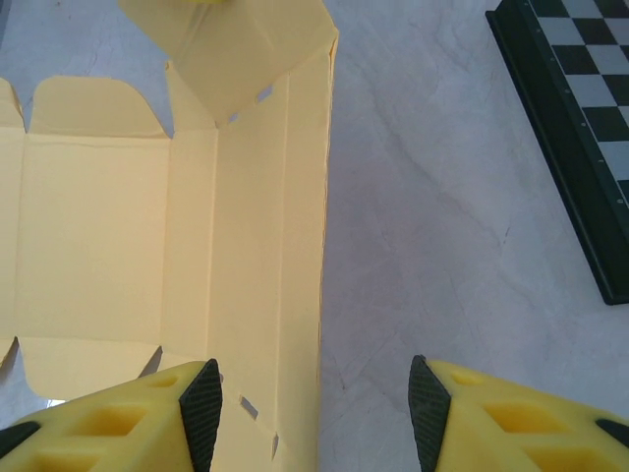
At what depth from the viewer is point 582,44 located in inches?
15.47

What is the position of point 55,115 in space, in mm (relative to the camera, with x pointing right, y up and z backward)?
(-167, 80, -251)

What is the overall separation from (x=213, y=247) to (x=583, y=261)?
322mm

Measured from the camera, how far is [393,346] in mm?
293

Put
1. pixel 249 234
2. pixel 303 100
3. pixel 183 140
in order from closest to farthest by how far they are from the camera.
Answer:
pixel 303 100 < pixel 249 234 < pixel 183 140

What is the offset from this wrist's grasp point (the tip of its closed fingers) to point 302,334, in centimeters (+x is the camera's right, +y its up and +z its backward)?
(-0.4, 0.1, -4.4)

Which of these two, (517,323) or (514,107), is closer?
(517,323)

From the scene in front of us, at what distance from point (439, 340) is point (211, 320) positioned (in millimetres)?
176

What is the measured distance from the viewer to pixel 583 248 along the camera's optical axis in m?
0.345

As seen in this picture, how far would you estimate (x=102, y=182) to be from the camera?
0.859 ft

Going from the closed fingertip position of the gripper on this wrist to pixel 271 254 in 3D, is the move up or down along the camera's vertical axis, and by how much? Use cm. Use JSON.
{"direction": "up", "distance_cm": 2.8}

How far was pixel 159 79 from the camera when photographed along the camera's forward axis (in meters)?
0.365

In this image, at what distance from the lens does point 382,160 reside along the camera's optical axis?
358mm

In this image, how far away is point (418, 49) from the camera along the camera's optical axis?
0.421 m

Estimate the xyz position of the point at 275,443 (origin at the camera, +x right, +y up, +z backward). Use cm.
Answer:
(-1.3, -8.1, -15.1)

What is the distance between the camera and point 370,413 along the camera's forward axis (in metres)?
0.273

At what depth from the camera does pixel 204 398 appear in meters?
0.081

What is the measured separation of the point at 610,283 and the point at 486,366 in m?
0.138

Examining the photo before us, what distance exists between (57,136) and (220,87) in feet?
0.452

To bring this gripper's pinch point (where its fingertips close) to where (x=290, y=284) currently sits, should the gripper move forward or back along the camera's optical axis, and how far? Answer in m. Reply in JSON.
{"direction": "forward", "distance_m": 0.052}

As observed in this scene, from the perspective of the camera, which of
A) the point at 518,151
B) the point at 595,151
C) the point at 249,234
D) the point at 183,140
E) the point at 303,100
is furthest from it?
the point at 518,151

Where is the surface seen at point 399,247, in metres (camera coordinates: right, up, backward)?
(0.076, -0.008, -0.326)

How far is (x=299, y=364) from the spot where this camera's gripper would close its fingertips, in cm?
4.6

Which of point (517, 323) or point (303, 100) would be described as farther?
point (517, 323)

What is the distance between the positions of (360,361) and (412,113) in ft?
0.807

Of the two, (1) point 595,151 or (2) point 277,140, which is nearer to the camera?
(2) point 277,140

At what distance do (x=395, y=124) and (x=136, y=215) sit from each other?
0.251m
